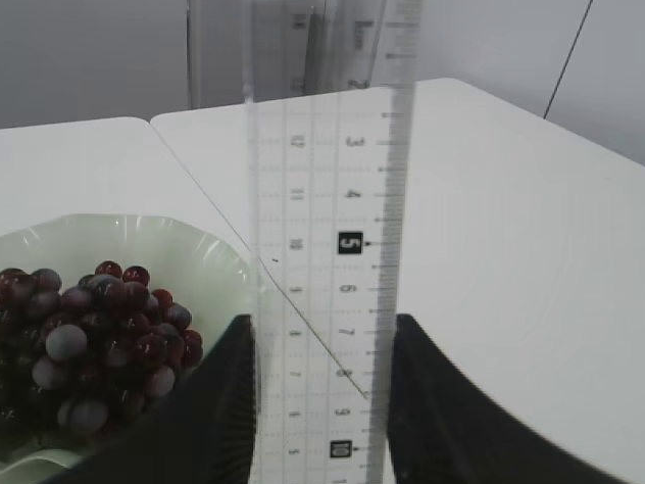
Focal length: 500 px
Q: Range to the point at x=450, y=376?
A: 89 mm
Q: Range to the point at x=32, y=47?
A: 1020 mm
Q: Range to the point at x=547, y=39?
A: 854 mm
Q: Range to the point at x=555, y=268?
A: 506 mm
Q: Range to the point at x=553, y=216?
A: 588 mm
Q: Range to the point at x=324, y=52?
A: 86 mm
